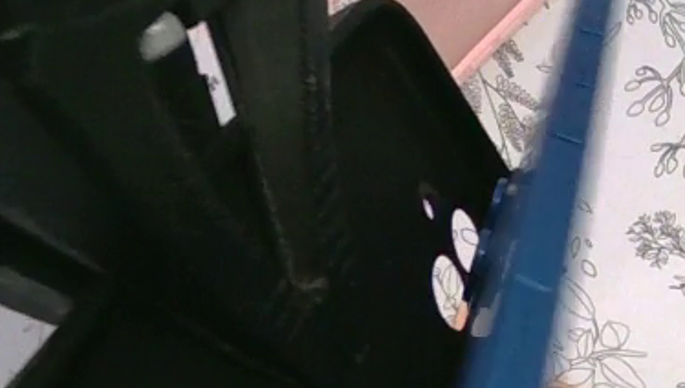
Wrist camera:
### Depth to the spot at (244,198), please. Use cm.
About 10.5 centimetres

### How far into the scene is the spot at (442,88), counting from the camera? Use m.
About 0.171 metres

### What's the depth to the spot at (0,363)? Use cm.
About 34.7 centimetres

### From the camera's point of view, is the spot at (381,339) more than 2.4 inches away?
Yes

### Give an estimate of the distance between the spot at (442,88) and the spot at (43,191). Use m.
About 0.108 metres

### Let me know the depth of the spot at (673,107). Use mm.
About 264 millimetres

